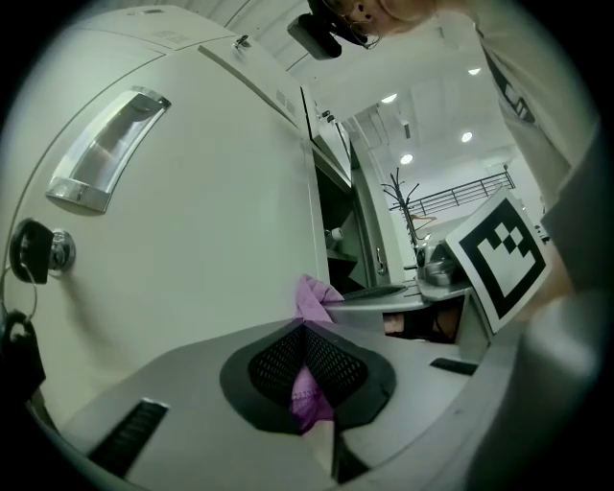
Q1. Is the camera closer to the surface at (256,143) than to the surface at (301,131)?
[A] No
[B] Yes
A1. [B]

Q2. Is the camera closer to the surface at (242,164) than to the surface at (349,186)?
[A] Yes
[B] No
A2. [A]

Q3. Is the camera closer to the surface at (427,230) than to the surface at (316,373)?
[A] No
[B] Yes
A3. [A]

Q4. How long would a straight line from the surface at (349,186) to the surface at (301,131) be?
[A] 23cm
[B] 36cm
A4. [A]

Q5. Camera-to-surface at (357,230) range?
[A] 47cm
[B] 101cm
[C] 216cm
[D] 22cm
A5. [A]

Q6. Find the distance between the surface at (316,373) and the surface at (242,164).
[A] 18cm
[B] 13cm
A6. [A]

